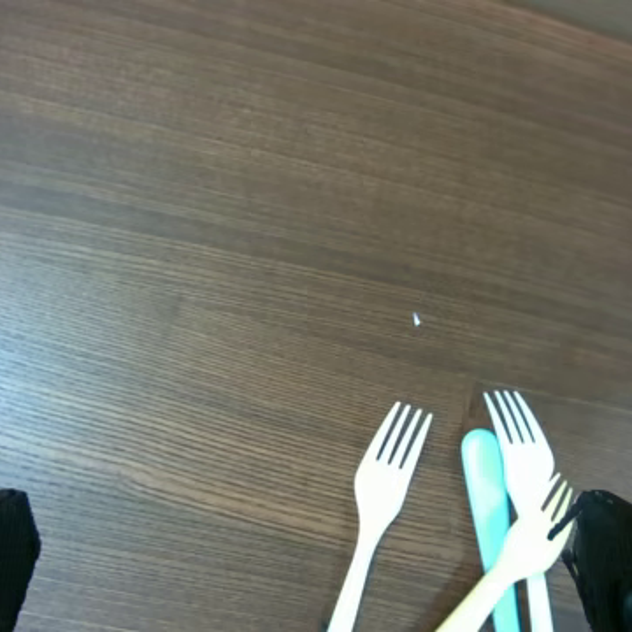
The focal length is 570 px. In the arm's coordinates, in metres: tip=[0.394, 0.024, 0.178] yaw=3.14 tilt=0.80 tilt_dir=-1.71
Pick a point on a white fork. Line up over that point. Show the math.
White fork: at (383, 476)
Where the gripper would land: (249, 516)
Gap right in the picture ≈ 0.067 m
Gap up in the picture ≈ 0.019 m
Picture right, in the arm's axes = (cos(yaw), sin(yaw)) = (cos(3.14), sin(3.14)) = (-1.000, 0.002)
Picture up, in the arm's axes = (-sin(yaw), cos(yaw)) = (-0.002, -1.000)
Move = gap right × picture right + gap up × picture up = 0.067 × (-1.000, 0.002) + 0.019 × (-0.002, -1.000) = (-0.067, -0.019) m
New position = tip + move = (0.394, 0.024) + (-0.067, -0.019) = (0.327, 0.005) m
Distance to move = √((-0.067)² + (-0.019)²) = 0.070 m
Lined up before the move (within 0.02 m)? 0.070 ≥ 0.02, so no
